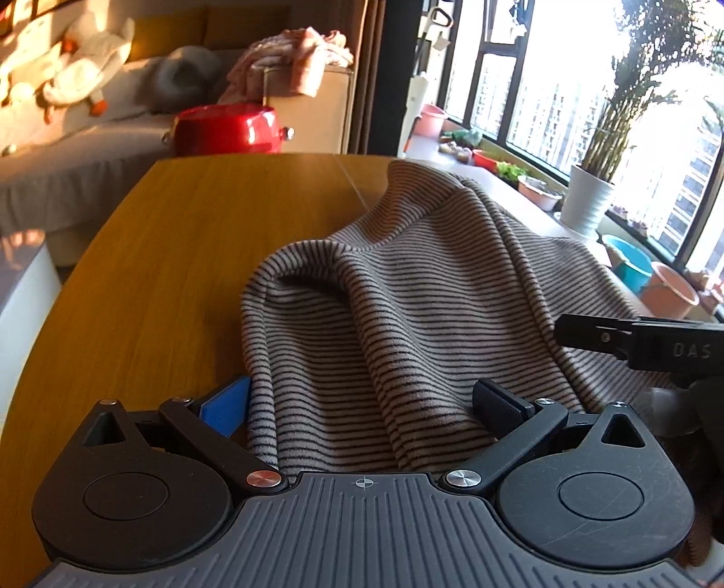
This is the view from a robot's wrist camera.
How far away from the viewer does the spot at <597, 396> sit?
137 millimeters
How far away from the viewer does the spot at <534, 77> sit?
2191 millimeters
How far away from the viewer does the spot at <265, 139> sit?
621 millimeters
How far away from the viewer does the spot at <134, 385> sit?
144 millimeters
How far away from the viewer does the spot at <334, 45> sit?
795 millimeters
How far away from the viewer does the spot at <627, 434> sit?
68 millimeters
